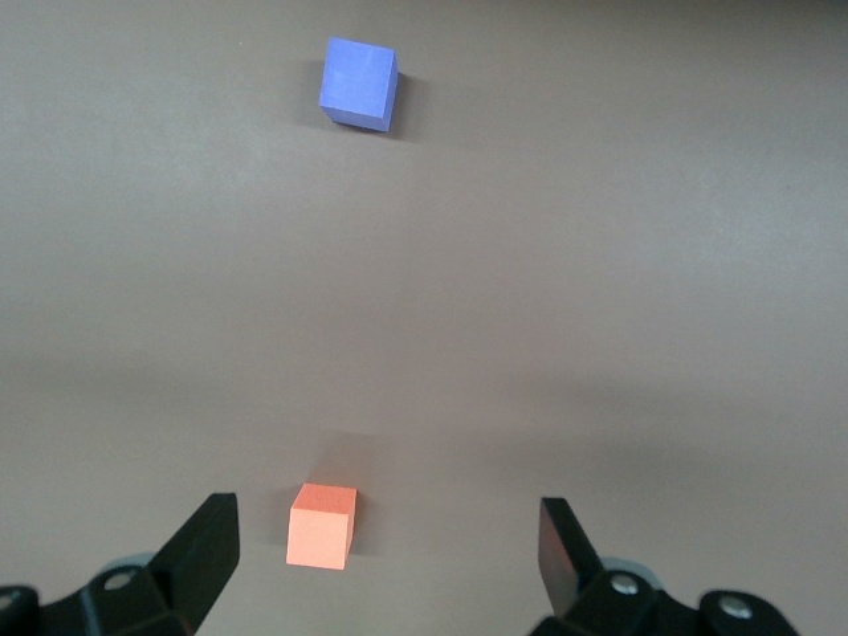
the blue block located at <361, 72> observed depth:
46 cm.
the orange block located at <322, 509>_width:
7 cm.
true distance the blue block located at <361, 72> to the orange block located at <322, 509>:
43 cm.
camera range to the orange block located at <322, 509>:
53 cm.
